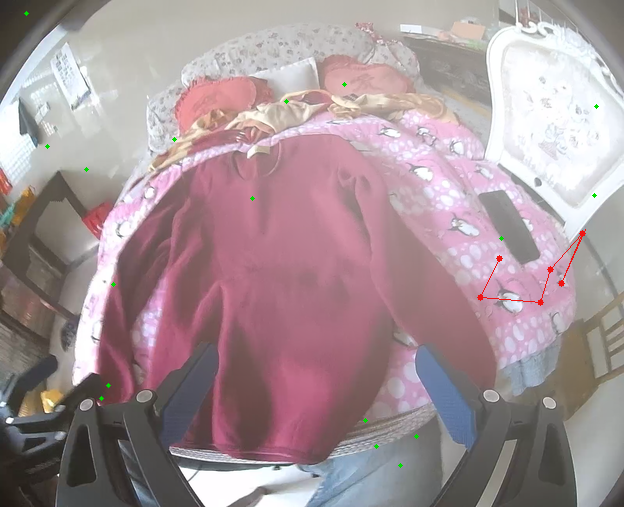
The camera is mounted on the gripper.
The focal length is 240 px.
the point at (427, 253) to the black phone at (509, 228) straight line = 21.5 centimetres
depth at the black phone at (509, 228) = 32.2 centimetres
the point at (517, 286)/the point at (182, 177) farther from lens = the point at (182, 177)
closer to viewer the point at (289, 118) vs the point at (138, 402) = the point at (138, 402)
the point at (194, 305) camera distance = 29.7 centimetres
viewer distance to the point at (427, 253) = 28.8 centimetres
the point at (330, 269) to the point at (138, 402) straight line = 25.8 centimetres
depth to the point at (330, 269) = 29.8 centimetres
